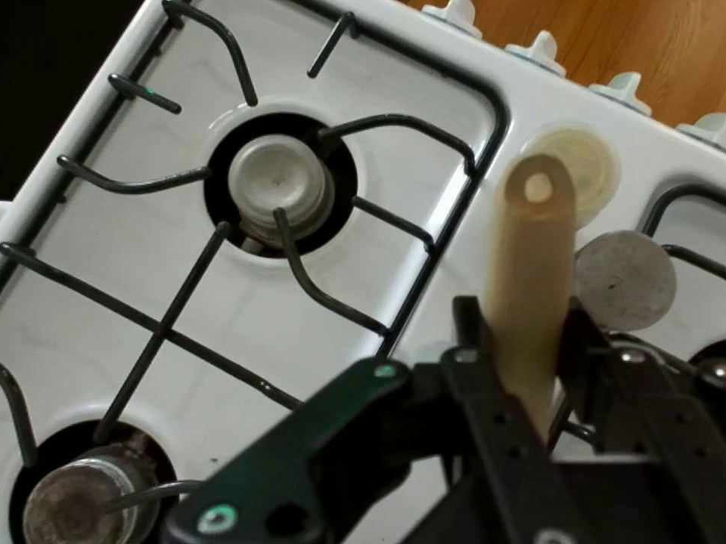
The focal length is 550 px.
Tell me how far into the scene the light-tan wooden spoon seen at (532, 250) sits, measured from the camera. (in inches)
Estimated at 5.4 in.
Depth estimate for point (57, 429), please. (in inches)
Around 13.9 in.
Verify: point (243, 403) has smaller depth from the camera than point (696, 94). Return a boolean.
True
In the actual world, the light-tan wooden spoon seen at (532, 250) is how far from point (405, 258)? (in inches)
I get 8.3 in.
